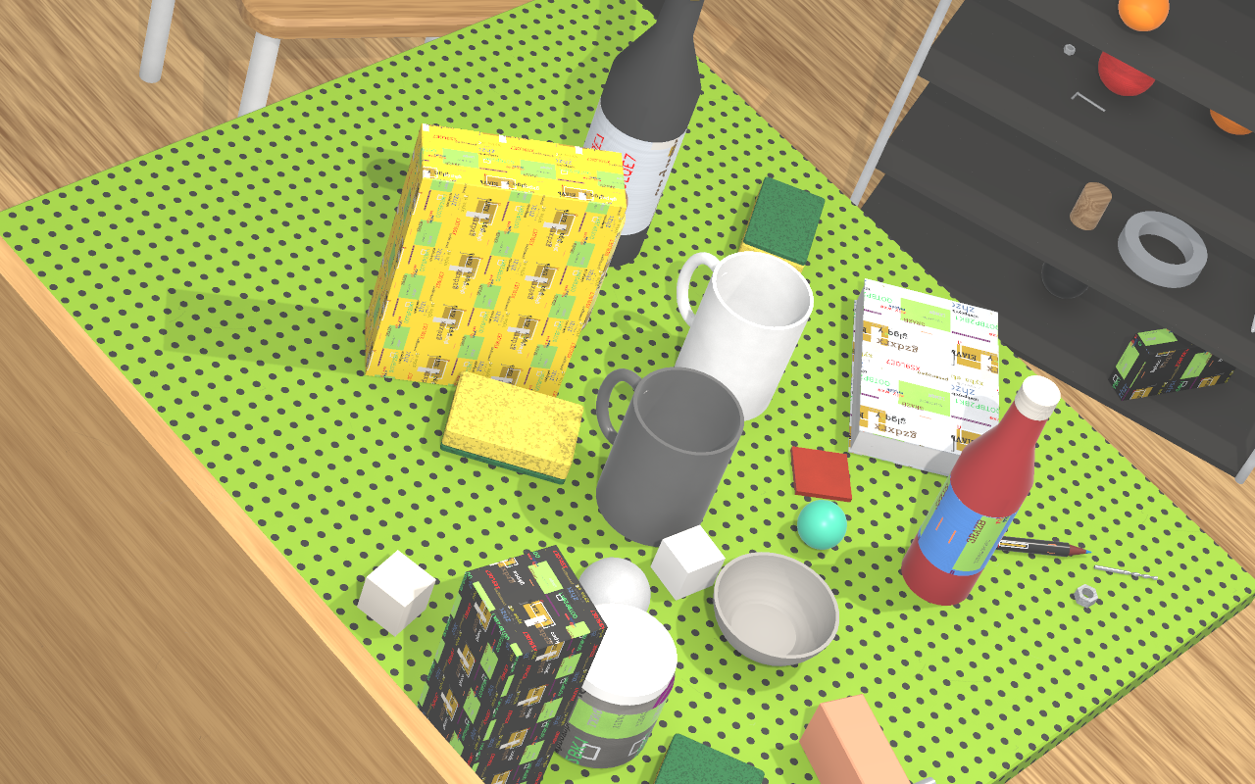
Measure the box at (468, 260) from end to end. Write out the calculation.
True span ≈ 16.7 cm
Edge pixels: (385, 248), (599, 279)
Apparent span = √((599 - 385)² + (279 - 248)²) = 216 px
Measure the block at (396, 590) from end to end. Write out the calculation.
True span ≈ 5.1 cm
Edge pixels: (374, 619), (417, 565)
Apparent span = √((417 - 374)² + (619 - 565)²) = 69 px
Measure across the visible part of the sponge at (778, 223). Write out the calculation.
True span ≈ 5.8 cm
Edge pixels: (751, 214), (814, 235)
Apparent span = √((814 - 751)² + (235 - 214)²) = 66 px
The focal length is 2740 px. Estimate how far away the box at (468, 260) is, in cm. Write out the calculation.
Distance = focal length × true span / apparent span = 2740 × 16.7 / 216 = 211.8 cm
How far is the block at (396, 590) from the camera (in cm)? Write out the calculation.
Distance = focal length × true span / apparent span = 2740 × 5.1 / 69 = 202.5 cm
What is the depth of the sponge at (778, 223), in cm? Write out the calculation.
Distance = focal length × true span / apparent span = 2740 × 5.8 / 66 = 240.8 cm
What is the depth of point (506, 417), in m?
2.16
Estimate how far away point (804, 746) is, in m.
2.05
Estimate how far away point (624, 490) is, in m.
2.12
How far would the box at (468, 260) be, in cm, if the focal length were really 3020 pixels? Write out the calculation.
Distance = focal length × true span / apparent span = 3020 × 16.7 / 216 = 233.5 cm
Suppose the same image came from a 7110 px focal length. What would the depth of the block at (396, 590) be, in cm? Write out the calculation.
Distance = focal length × true span / apparent span = 7110 × 5.1 / 69 = 525.5 cm
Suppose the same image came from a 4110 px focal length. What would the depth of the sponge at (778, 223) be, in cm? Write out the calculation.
Distance = focal length × true span / apparent span = 4110 × 5.8 / 66 = 361.2 cm
